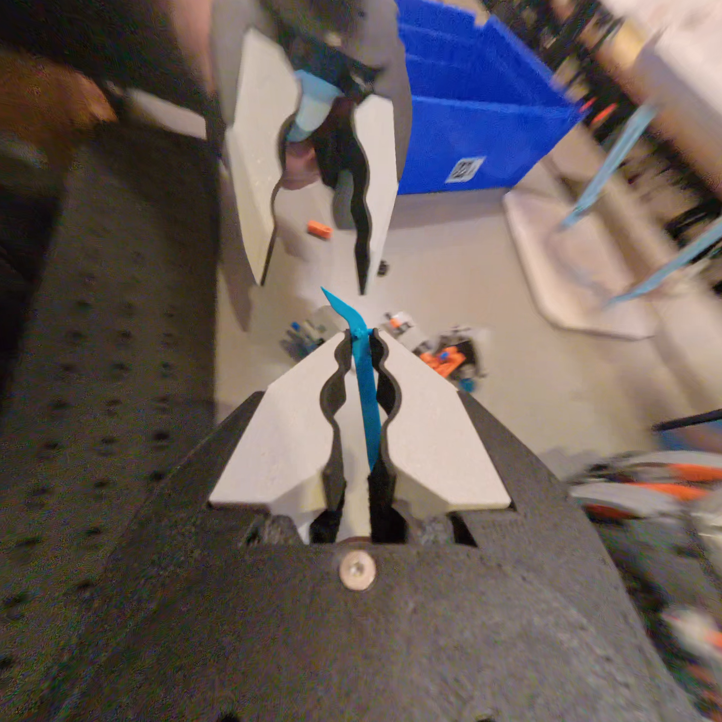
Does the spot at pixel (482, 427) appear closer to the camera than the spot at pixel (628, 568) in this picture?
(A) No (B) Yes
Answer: B
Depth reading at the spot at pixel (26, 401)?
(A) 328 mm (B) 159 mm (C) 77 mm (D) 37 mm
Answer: B
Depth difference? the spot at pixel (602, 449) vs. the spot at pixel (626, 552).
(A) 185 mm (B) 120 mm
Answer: B
